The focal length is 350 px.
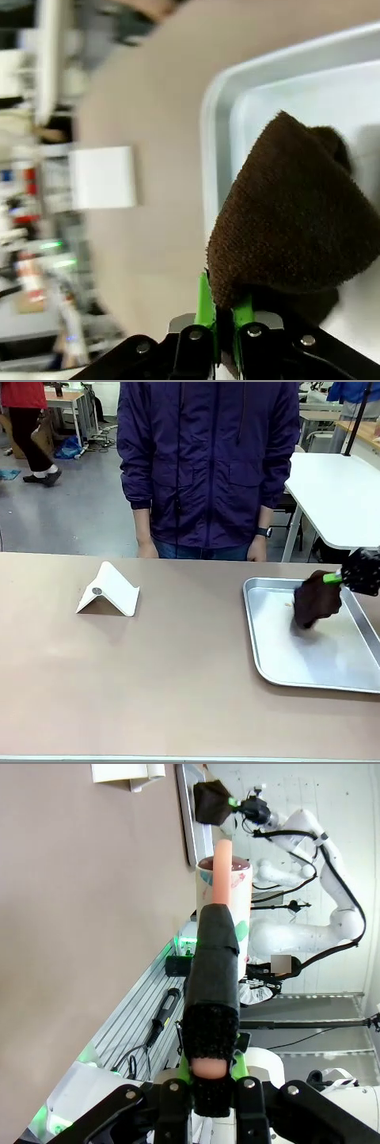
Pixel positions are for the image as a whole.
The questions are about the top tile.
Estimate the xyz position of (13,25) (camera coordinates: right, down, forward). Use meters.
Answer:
(-2.869, -2.630, 4.705)

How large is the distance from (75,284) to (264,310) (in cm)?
232.4

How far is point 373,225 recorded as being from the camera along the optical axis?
4.83 inches

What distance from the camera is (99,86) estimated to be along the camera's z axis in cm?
77.2

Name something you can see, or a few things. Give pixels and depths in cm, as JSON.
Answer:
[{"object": "cloth", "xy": [297, 222], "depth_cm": 12.1}]

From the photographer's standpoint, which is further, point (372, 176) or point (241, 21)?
point (241, 21)

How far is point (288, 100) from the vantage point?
27.2cm

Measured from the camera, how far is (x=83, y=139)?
961mm

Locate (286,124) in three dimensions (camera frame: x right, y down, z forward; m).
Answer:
(0.038, -0.026, 0.133)

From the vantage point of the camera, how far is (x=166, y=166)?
0.493 m

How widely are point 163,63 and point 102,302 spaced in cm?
75.7

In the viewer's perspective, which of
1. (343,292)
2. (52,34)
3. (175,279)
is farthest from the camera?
(52,34)

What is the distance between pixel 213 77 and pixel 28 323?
564.3cm

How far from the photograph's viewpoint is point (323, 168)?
0.125 meters

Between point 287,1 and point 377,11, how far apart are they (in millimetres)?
91

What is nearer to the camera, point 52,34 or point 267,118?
point 267,118

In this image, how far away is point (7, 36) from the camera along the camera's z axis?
4.722 metres

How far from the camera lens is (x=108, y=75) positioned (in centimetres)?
69.8
